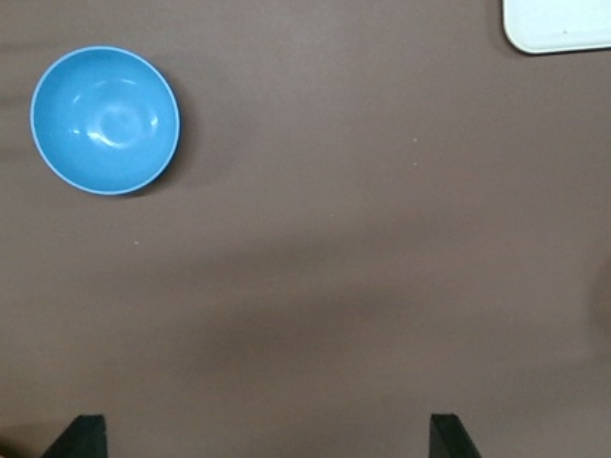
Question: Work out how far the spot at 269,409 is from the camera's viewpoint.
Answer: About 0.614 metres.

Question: Is it the spot at 44,127 or the spot at 488,225 that's farther from the camera?
Answer: The spot at 488,225.

Question: How far back from the lens is the spot at 242,183?
Answer: About 0.566 metres.

